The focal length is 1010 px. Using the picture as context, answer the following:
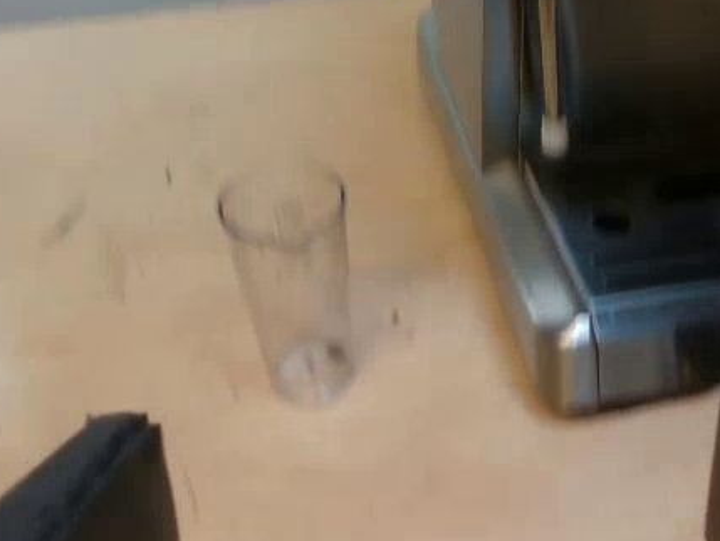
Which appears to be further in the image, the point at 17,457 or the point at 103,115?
the point at 103,115

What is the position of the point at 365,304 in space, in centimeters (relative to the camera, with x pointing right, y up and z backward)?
(0.3, -1.8, -52.5)

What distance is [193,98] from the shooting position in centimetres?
67.8

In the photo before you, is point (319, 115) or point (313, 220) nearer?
point (313, 220)

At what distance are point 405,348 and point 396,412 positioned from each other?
0.04 m

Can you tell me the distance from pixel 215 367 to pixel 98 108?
0.828 ft

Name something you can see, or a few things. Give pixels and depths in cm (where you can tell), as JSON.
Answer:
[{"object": "measuring glass", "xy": [286, 279]}, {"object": "wooden table", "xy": [20, 155], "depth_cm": 64.3}, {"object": "espresso machine", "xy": [673, 37], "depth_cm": 47.9}]

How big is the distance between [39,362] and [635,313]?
28.8 centimetres

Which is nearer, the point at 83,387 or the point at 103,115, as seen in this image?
the point at 83,387

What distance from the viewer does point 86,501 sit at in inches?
3.72

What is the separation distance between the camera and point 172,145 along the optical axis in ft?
2.10

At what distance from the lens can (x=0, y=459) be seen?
471mm

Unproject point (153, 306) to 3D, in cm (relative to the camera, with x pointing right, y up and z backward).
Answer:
(-10.7, -1.9, -53.6)

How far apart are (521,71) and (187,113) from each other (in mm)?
265

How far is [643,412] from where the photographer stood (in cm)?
46.0

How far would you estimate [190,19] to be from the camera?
29.69 inches

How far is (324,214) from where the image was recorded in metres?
0.44

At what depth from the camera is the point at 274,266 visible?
41.5 cm
